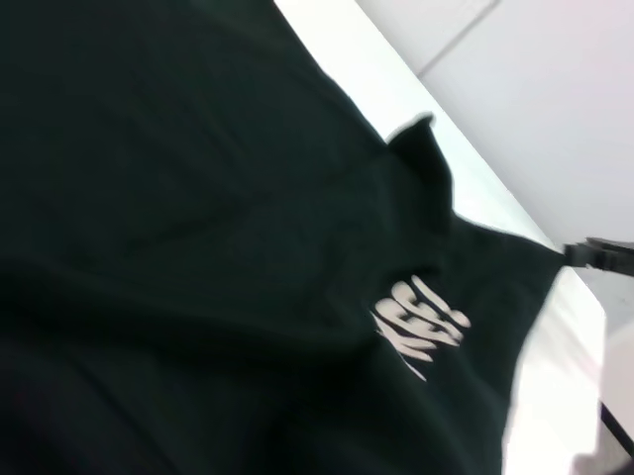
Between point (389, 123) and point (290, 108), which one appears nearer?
point (290, 108)

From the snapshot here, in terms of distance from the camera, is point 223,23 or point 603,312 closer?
point 223,23

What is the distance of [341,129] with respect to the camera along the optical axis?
1.684 feet

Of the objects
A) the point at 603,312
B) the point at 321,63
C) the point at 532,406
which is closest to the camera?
the point at 532,406

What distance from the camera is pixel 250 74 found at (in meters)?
0.463

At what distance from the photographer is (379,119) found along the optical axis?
25.57 inches

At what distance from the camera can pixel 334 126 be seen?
1.665ft

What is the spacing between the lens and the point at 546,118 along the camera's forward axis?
84.5 centimetres

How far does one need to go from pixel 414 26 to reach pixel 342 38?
20.4 cm

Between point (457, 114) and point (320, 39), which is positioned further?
point (457, 114)

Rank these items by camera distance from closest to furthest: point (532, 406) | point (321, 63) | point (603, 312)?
point (532, 406)
point (321, 63)
point (603, 312)

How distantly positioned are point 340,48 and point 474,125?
0.282m

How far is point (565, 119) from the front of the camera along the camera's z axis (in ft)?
2.739

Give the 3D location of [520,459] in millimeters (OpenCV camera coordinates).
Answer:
(140, 146, 405)

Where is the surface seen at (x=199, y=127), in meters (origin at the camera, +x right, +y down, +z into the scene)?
(-0.069, -0.071, 0.379)

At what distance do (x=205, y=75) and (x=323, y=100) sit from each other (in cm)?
13.1

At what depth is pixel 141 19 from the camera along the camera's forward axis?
40.2 centimetres

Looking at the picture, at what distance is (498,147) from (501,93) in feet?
0.252

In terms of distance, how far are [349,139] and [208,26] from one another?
5.66 inches

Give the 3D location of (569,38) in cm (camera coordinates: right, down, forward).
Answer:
(34.4, -27.0, 81.1)

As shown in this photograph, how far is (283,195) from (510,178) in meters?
0.581

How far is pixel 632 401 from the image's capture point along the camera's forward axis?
869 mm

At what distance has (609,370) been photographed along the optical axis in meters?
0.871
